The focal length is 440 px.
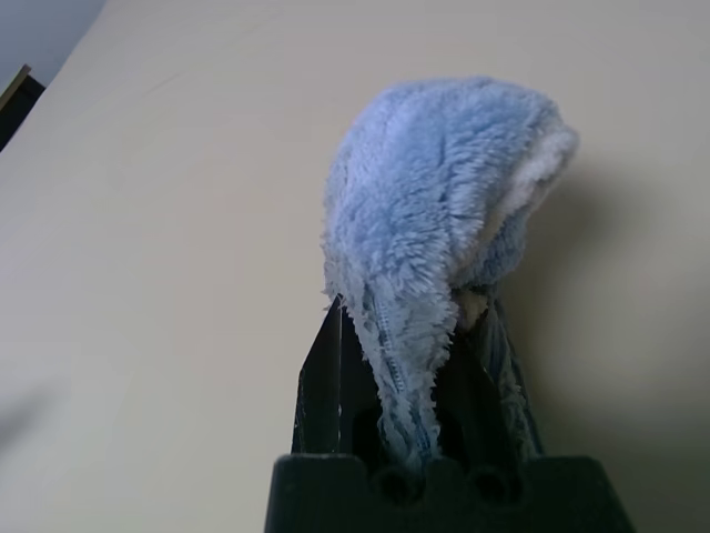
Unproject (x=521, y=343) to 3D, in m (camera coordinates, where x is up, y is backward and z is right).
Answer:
(-0.023, -0.126, 0.050)

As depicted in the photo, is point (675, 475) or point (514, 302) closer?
point (675, 475)

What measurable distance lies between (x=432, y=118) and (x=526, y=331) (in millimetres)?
69

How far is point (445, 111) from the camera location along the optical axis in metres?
0.096

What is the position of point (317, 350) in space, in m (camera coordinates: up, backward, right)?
(-0.018, -0.092, -0.007)

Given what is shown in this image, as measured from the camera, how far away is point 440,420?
80 millimetres

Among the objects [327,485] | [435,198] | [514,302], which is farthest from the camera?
[514,302]

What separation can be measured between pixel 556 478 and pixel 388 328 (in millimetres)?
35

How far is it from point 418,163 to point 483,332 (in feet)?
0.136

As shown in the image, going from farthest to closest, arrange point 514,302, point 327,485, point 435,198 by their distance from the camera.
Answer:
point 514,302, point 435,198, point 327,485

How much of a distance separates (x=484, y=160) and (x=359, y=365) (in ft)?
0.158

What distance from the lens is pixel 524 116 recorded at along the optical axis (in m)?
0.091

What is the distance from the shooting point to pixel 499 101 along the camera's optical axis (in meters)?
0.093

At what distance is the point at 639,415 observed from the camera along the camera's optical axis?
102 mm

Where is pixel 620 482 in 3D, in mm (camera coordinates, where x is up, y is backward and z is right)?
(-50, -99, 63)

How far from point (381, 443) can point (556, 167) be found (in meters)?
0.065

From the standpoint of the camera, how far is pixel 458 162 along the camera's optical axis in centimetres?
8.9

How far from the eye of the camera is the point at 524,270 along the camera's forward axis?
5.37 inches

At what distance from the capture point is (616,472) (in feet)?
0.331

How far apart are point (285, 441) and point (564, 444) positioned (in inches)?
3.47

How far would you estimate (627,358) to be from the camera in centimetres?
10.7

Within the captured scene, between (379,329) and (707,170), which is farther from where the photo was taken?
(707,170)
